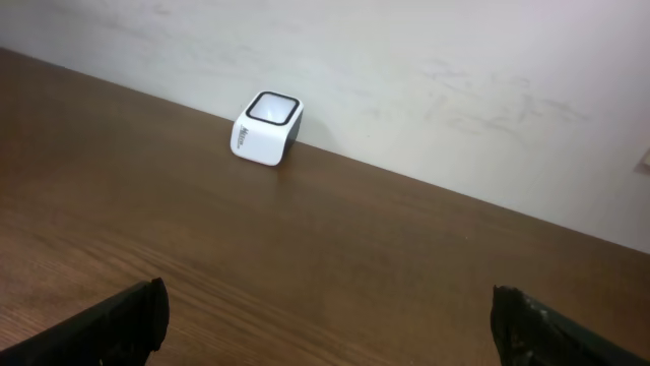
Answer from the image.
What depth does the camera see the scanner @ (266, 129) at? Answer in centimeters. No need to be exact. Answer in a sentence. The scanner @ (266, 129) is at a depth of 53 cm.
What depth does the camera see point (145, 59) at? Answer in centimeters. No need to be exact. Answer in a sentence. Point (145, 59) is at a depth of 69 cm.
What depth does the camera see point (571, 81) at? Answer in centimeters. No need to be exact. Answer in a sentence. Point (571, 81) is at a depth of 49 cm.
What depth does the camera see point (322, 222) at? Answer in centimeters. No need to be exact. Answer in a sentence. Point (322, 222) is at a depth of 44 cm.
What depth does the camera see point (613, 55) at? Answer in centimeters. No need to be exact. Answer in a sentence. Point (613, 55) is at a depth of 47 cm.
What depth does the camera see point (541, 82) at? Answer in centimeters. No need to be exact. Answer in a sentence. Point (541, 82) is at a depth of 51 cm.
